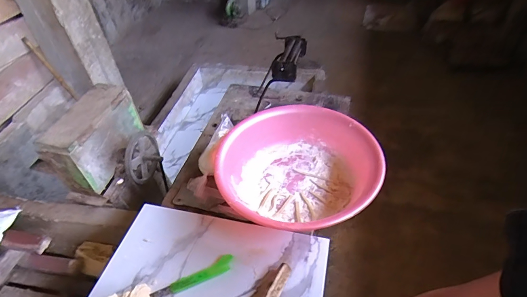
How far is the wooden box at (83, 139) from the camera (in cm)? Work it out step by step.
Opposite edges: (131, 98), (58, 176)
Real span ≈ 39.4 cm
Apparent span = √((131 − 58)² + (176 − 98)²) = 107 px
Focal length ≈ 310 px
Depth = focal length × real span ÷ apparent span = 310 × 39.4 ÷ 107 = 114.1 cm
